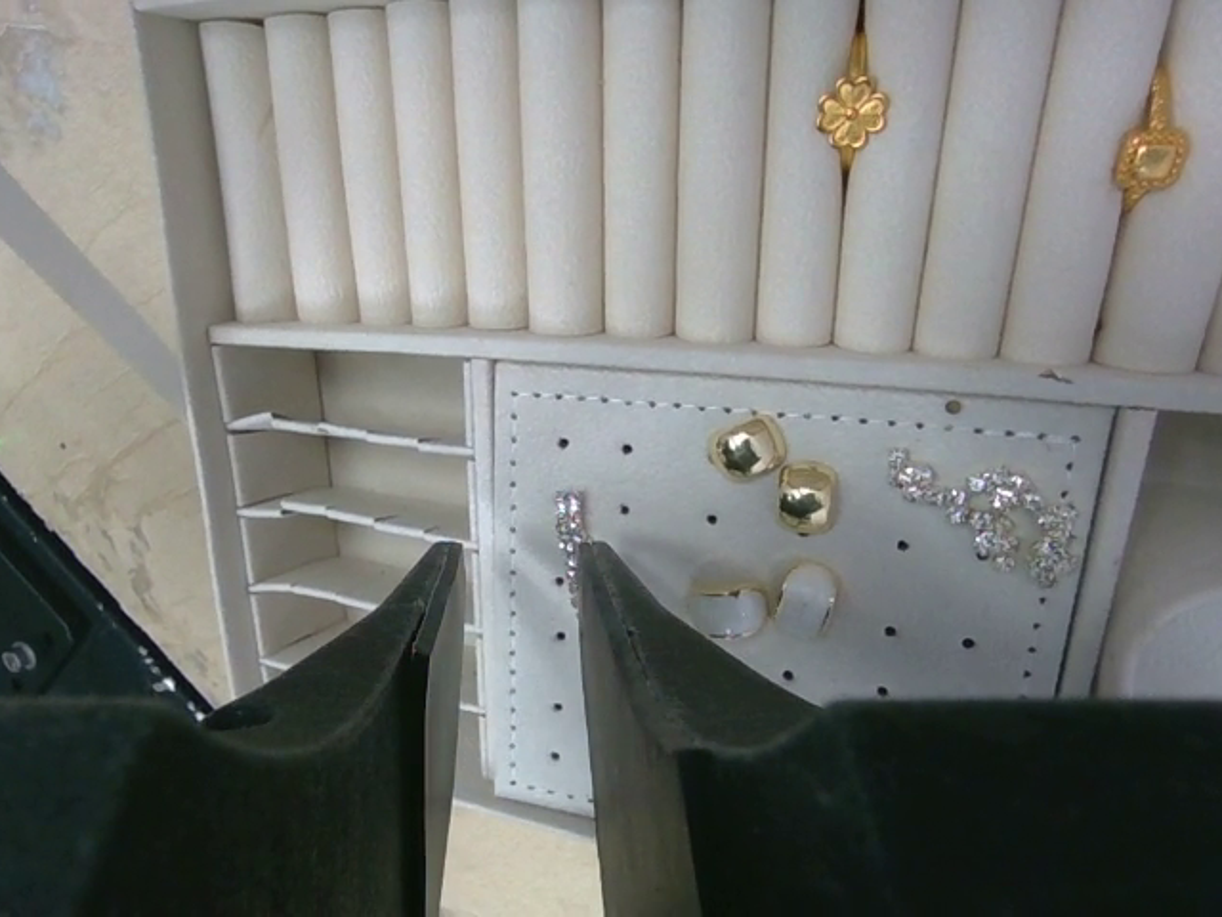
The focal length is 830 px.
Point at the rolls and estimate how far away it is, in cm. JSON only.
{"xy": [564, 172], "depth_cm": 14.6}
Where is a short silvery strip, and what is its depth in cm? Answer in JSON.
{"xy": [568, 518], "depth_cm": 16.0}
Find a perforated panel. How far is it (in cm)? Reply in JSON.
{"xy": [927, 629], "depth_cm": 14.2}
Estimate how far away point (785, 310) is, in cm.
14.1
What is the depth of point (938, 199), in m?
0.128
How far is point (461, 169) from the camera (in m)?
0.155
